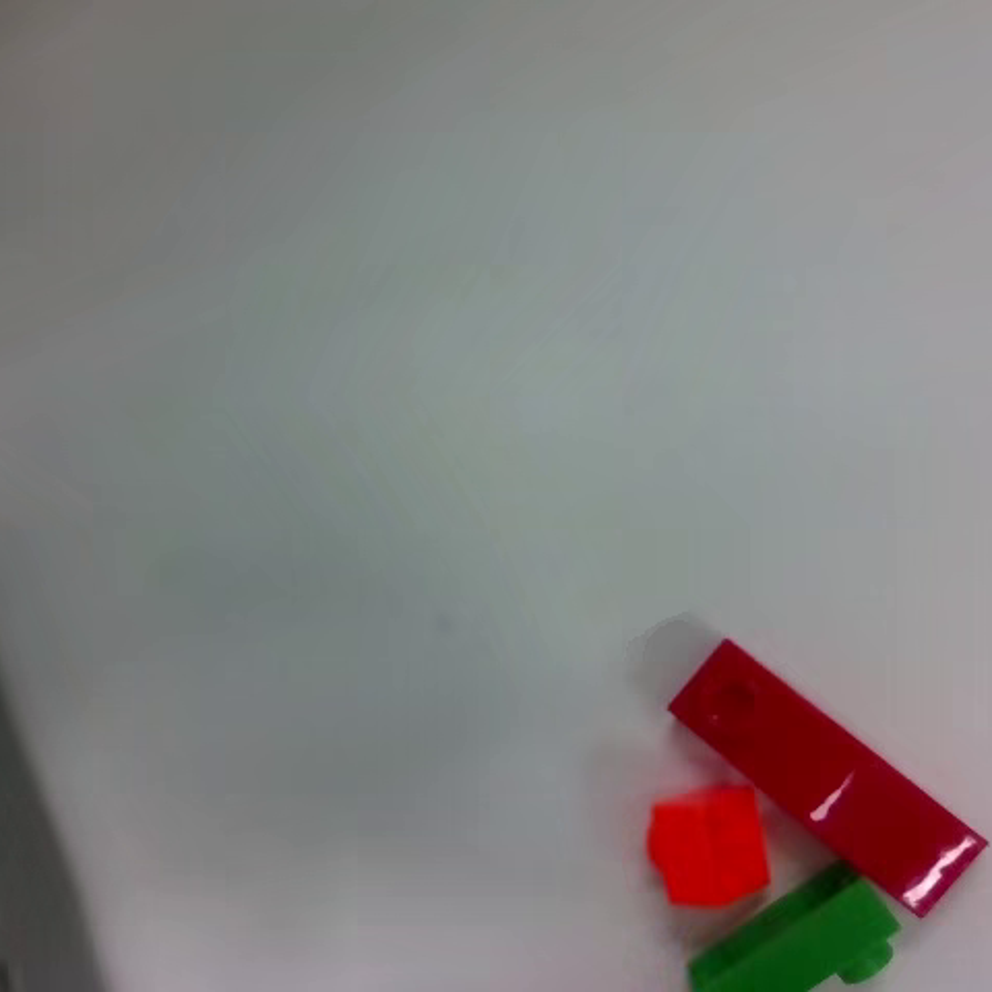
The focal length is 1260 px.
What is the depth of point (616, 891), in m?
0.21
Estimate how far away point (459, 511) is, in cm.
22.0
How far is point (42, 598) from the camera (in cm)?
23.8
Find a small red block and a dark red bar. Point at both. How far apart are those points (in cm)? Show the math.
Small red block: pixel (703, 838), depth ~ 19.5 cm
Dark red bar: pixel (823, 776), depth ~ 19.4 cm
Difference in the image plane ~ 2.1 cm
Depth difference = 19.5 - 19.4 = 0.1 cm
Total distance = sqrt(difference in the image plane**2 + depth difference**2) = sqrt(2.1**2 + 0.1**2) = 2.1 cm
